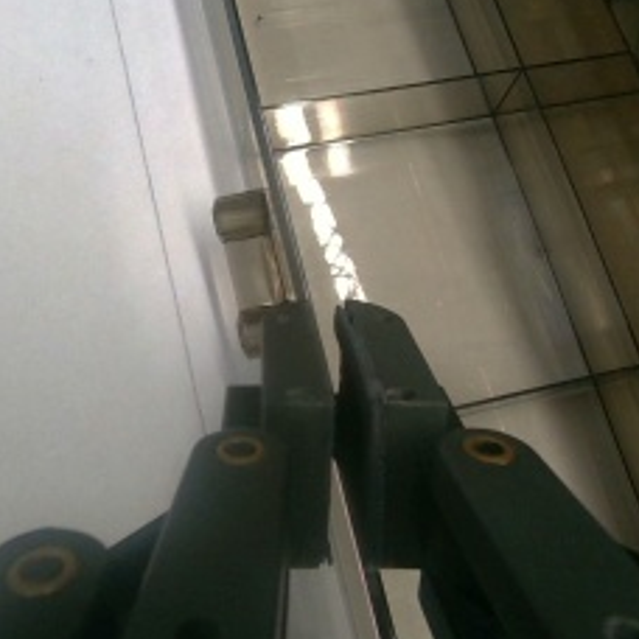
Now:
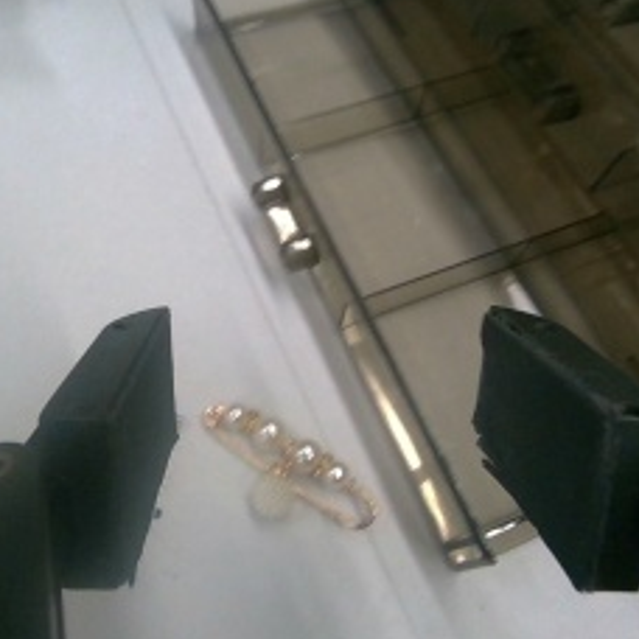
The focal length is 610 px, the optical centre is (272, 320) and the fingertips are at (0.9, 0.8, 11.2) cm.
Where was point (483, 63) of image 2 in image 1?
[610, 48]
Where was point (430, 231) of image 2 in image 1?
[475, 302]
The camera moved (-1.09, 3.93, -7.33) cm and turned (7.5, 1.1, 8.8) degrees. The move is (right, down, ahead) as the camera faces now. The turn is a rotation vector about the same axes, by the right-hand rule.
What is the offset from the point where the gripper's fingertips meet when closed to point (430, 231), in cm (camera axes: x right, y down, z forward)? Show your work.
Same point in image 1: (475, 302)
Lens distortion: small
Without the rotation = (475, 302) rotated by (-7.5, -1.1, -8.8) degrees = (463, 352)
Shift in y = 352 − 231 = 121 px
Pixels from centre = 352 − 320 = 32 px
Depth = (focal length × move down − pixels from centre × move ahead) ÷ shift = (610 × 3.93 − 32 × (-7.33)) ÷ 121 = (2397.3 − (-234.56)) ÷ 121 = 2631.86 ÷ 121 = 21.8 cm
Right of the camera = (x − centre x) × depth ÷ focal length = (430 − 272) × 21.8 ÷ 610 = 5.6 cm
Down from the camera = (y − centre y) × depth ÷ focal length = (231 − 320) × 21.8 ÷ 610 = -3.2 cm
From the fingertips = (right, down, depth) − fingertips = (5.6, -3.2, 21.8) − (0.9, 0.8, 11.2) = (4.7, -4.0, 10.6) cm
Between the fingers? no
